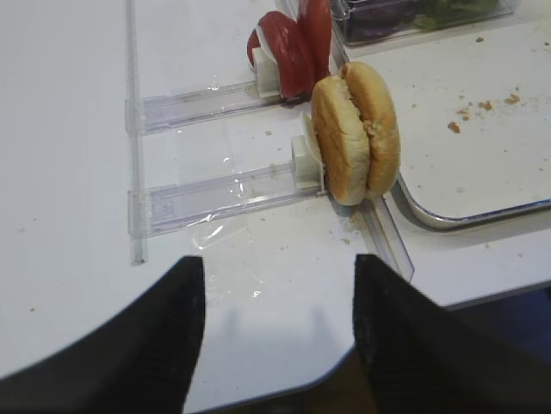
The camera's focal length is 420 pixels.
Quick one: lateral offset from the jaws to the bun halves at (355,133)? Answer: right: 47 millimeters
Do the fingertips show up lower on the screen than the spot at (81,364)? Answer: no
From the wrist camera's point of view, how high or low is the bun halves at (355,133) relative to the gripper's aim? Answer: up: 9 millimeters
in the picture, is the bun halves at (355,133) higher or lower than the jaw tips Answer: higher
